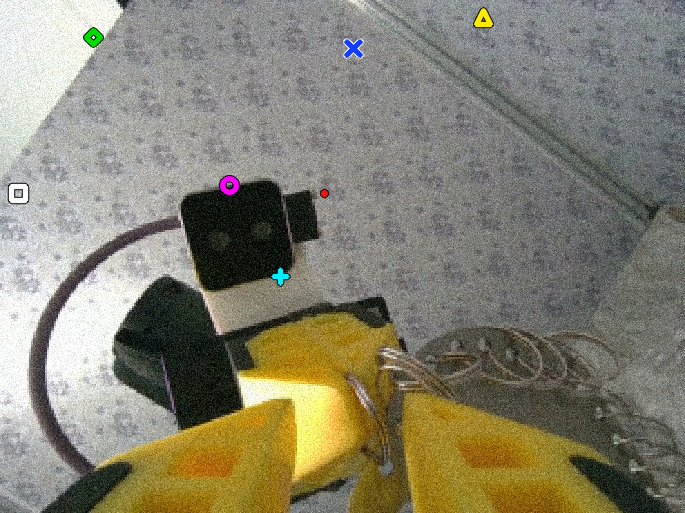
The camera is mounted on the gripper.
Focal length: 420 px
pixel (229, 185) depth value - 0.175 m
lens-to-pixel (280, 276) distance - 0.186 m
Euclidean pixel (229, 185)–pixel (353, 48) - 0.640 m
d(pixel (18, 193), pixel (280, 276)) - 0.690 m
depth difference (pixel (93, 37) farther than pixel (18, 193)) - 1.596 m
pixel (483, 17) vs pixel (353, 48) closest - Pixel (483, 17)
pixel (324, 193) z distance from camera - 0.717 m
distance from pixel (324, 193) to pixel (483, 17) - 0.356 m
